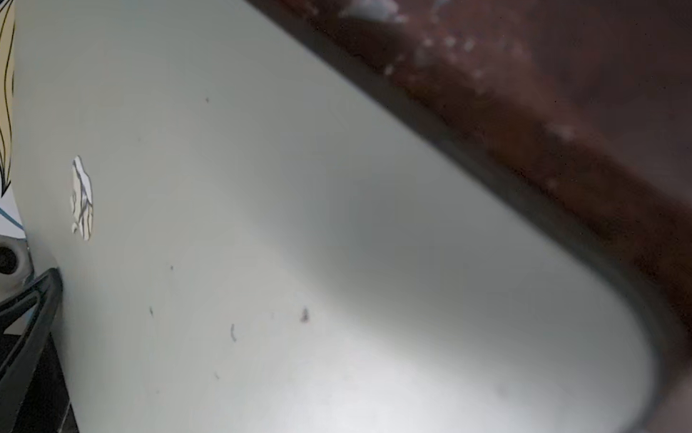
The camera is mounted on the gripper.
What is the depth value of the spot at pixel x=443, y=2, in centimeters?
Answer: 7.2 centimeters.
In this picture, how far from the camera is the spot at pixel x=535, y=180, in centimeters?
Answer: The spot at pixel x=535, y=180 sits about 7.1 centimeters away.
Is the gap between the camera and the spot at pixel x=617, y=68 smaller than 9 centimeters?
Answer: Yes.
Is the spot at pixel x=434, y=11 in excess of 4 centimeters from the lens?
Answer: Yes.
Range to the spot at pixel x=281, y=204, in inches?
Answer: It's about 3.7 inches away.
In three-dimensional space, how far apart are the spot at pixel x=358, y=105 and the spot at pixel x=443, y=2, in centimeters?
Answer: 1.7 centimeters or so.
